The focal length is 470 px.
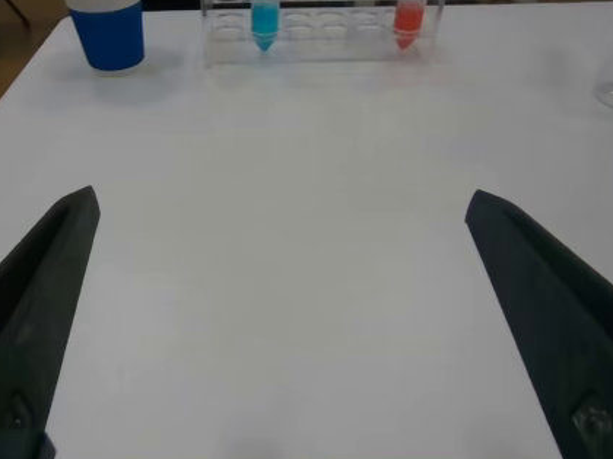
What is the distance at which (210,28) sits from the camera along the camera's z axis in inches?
20.35

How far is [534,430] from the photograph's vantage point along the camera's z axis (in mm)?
237

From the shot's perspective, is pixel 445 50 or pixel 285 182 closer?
pixel 285 182

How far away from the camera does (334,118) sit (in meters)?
0.422

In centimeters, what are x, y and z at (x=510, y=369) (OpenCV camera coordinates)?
(10.4, 7.2, 25.9)

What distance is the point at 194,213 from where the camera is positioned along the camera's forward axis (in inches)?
12.76

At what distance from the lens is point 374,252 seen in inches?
12.23

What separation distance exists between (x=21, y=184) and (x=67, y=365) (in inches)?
6.69

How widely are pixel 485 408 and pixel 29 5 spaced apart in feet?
10.250

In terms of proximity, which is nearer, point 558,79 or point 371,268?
point 371,268

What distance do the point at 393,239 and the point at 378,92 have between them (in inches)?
7.76

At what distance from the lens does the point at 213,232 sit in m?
0.313

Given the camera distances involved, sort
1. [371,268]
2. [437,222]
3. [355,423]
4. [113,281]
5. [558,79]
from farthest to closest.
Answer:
[558,79] > [437,222] > [371,268] > [113,281] > [355,423]

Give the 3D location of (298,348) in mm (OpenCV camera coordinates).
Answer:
(-5, 64, 256)

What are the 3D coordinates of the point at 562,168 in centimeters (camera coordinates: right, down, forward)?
(19.6, -4.8, 39.0)

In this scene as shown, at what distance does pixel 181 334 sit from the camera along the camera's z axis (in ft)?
0.837

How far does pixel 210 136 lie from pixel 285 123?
67mm

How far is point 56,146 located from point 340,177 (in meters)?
0.235

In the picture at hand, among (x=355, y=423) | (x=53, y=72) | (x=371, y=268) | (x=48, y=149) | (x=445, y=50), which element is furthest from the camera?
(x=445, y=50)

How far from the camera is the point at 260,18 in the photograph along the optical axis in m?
0.470

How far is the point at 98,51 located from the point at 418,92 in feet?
1.025

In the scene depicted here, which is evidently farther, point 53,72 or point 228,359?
point 53,72

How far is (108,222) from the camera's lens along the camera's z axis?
1.023ft
